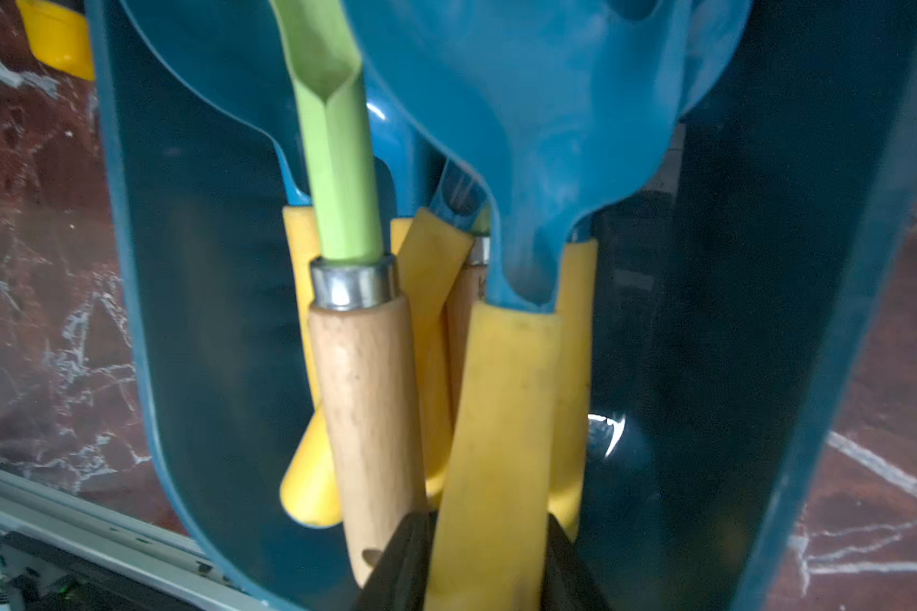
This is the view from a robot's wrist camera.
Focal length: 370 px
(1) camera to the storage box at (754, 338) distance pls
In centimeters, please. Leave out the unit.
Solution: 8.0
(2) To aim at the storage box at (754, 338), where should the TCP go, across and up or down? In centimeters, please. Leave out the unit. Positive means right and down.
Solution: [6.0, -4.9]
